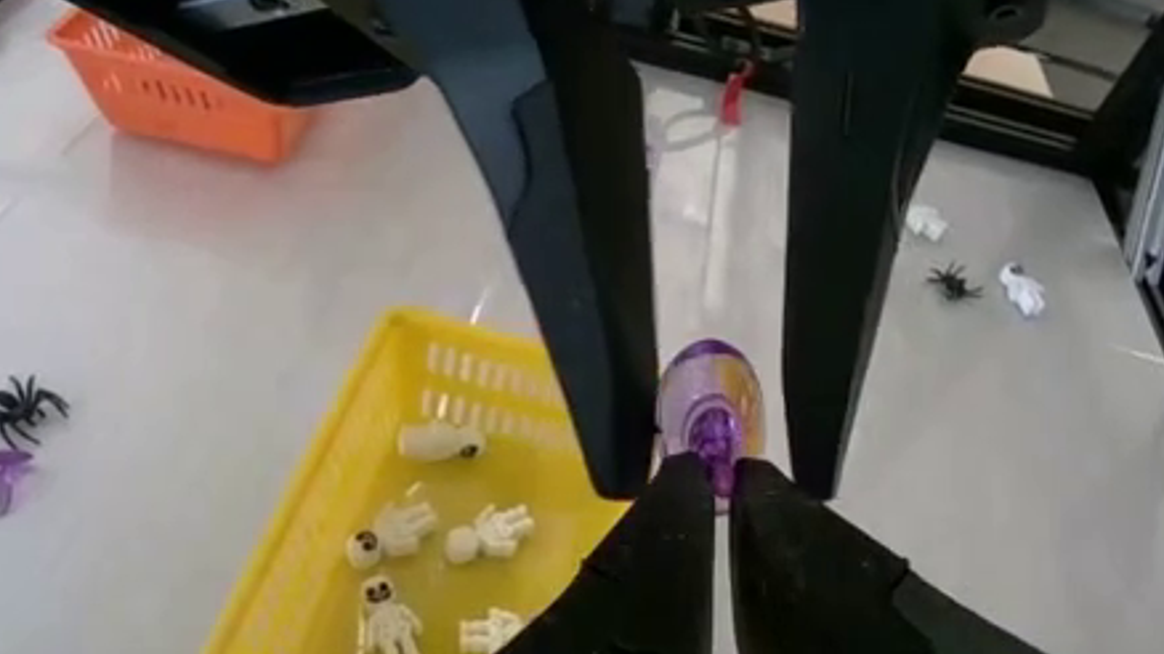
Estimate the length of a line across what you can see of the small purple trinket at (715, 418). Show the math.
Physical span: about 1.5 cm
Endpoints: (657, 418), (764, 418)
Apparent span = 764 - 657 = 107 px
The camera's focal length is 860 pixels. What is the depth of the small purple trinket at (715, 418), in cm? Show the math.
Distance = focal length * physical span / apparent span = 860 * 1.5 / 107 = 12.1 cm
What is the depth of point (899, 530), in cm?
38.9
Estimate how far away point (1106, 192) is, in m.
0.62
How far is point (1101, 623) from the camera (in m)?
0.38
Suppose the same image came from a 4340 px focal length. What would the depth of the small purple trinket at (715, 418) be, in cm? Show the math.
Distance = focal length * physical span / apparent span = 4340 * 1.5 / 107 = 60.8 cm
